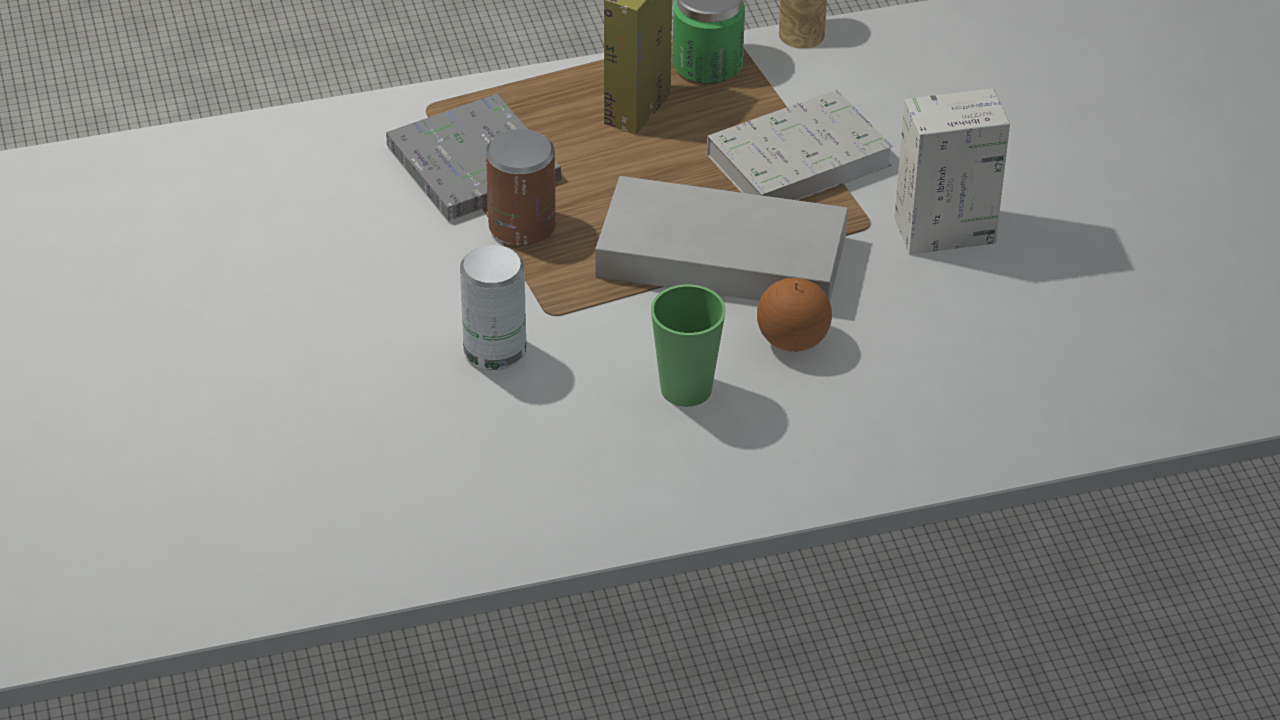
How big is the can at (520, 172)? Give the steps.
Physical size ≈ 12.6 cm
Edges: (519, 129), (522, 245)
Size in pixels = sqrt((522 - 519)^2 + (245 - 129)^2) = 116 px
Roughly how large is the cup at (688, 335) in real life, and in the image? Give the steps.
Physical size ≈ 12.5 cm
Edges: (688, 285), (688, 406)
Size in pixels = 406 - 285 = 121 px
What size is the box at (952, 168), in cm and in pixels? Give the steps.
Physical size ≈ 17.9 cm
Edges: (945, 249), (959, 92)
Size in pixels = sqrt((959 - 945)^2 + (249 - 92)^2) = 158 px
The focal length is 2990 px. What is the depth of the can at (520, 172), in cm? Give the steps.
Depth = focal length * physical size / size in pixels = 2990 * 12.6 / 116 = 324.8 cm
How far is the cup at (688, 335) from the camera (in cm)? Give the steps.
Depth = focal length * physical size / size in pixels = 2990 * 12.5 / 121 = 308.9 cm
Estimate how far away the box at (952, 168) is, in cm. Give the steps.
Depth = focal length * physical size / size in pixels = 2990 * 17.9 / 158 = 338.7 cm
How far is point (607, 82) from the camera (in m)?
3.360
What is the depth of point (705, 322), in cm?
306.1
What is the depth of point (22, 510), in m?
2.959
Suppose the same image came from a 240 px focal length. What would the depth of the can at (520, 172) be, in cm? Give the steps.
Depth = focal length * physical size / size in pixels = 240 * 12.6 / 116 = 26.1 cm
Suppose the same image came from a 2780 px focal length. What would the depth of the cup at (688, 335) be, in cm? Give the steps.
Depth = focal length * physical size / size in pixels = 2780 * 12.5 / 121 = 287.2 cm
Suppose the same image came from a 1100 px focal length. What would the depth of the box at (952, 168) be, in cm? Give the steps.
Depth = focal length * physical size / size in pixels = 1100 * 17.9 / 158 = 124.6 cm
